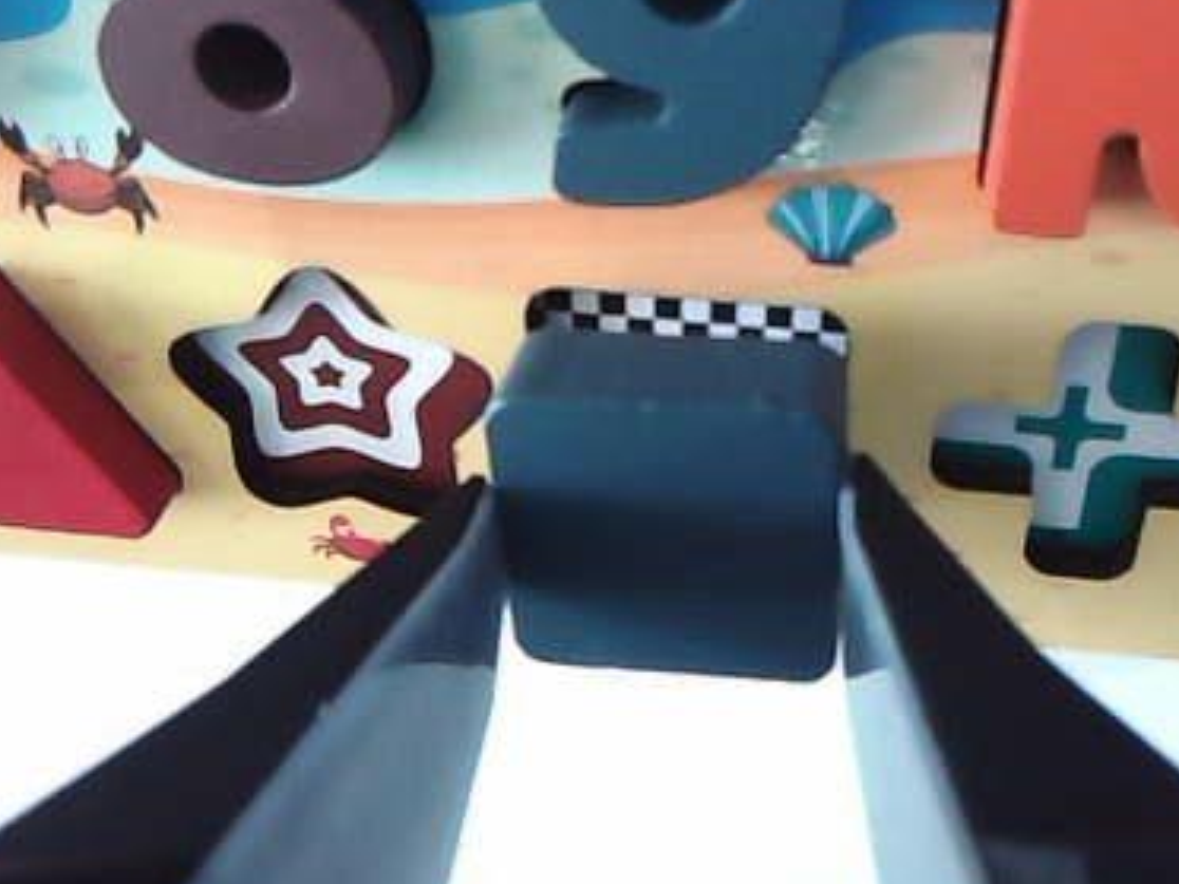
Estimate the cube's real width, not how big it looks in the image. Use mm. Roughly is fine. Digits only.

32

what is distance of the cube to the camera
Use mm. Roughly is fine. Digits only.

131

